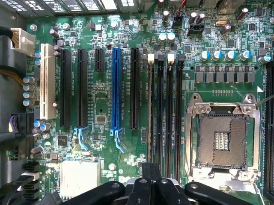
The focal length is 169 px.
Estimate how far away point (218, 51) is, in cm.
18.2
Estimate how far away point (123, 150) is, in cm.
18.4
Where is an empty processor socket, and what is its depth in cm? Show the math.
Location: (222, 136)
Edges: (221, 166), (222, 115)
Apparent size = sqrt((222 - 221)^2 + (166 - 115)^2) = 51 px
Actual size ≈ 5.7 cm
Depth = focal length * actual size / apparent size = 169 * 5.7 / 51 = 18.9 cm
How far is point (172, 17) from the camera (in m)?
0.187
